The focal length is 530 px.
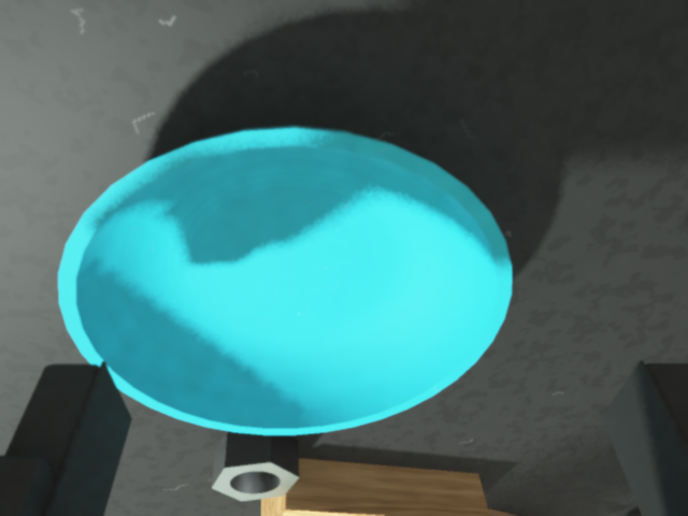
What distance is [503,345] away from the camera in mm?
161

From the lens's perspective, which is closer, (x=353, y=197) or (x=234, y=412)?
(x=353, y=197)

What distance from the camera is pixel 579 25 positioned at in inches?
3.79

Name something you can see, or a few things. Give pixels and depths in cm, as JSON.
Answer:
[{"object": "bowl", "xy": [285, 281], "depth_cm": 12.8}, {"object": "nut", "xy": [255, 457], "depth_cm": 17.1}, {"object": "block", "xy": [377, 491], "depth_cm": 19.8}]

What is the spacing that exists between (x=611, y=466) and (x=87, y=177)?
0.749ft

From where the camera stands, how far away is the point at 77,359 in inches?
5.82

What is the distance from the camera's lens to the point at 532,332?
0.157m

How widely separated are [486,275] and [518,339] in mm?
55

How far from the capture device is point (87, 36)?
0.090 metres

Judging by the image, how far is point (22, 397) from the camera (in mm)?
157

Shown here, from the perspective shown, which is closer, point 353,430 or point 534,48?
point 534,48

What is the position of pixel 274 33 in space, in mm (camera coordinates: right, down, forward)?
(-12, -39, 93)

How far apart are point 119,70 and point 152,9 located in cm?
1.3

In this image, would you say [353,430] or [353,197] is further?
[353,430]

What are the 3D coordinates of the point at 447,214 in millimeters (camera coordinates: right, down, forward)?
(21, -9, 108)

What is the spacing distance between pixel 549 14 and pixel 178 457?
177mm

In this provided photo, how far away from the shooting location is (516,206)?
124mm

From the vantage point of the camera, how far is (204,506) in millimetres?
219
